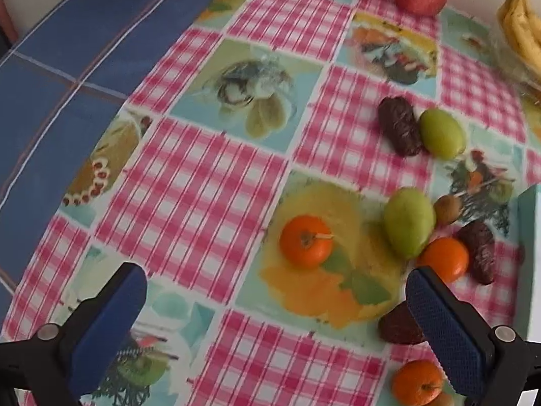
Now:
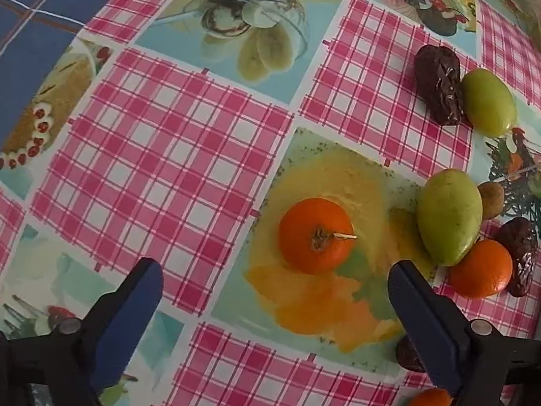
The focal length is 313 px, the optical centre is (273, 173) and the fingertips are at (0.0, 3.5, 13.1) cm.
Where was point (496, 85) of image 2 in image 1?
[444, 120]
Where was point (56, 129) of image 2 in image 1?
[113, 177]
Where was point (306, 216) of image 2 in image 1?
[296, 226]
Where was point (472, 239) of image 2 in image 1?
[427, 237]
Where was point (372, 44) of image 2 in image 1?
[346, 101]
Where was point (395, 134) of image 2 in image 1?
[366, 168]
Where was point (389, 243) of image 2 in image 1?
[364, 247]
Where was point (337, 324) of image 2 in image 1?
[329, 308]
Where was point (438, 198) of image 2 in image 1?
[395, 209]
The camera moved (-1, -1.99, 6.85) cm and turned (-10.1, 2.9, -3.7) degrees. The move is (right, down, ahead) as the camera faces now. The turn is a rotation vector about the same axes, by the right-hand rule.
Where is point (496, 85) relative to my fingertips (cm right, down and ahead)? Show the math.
Same point in image 1: (444, 120)
Lens distortion: too large to triangulate
Depth ≈ 16.5 cm
Right of the camera ≈ 15.0 cm
Down from the camera ≈ -5.9 cm
Offset = (right, down, depth) - fingertips = (15.0, -5.9, 16.5) - (0.0, 3.5, 13.1) = (15.0, -9.4, 3.4) cm
Between the fingers? no
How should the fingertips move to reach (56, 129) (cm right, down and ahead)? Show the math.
Same point in image 1: (113, 177)
Lens distortion: too large to triangulate
Depth ≈ 15.7 cm
Right of the camera ≈ -13.3 cm
Down from the camera ≈ -2.7 cm
Offset = (right, down, depth) - fingertips = (-13.3, -2.7, 15.7) - (0.0, 3.5, 13.1) = (-13.3, -6.2, 2.6) cm
Between the fingers? no
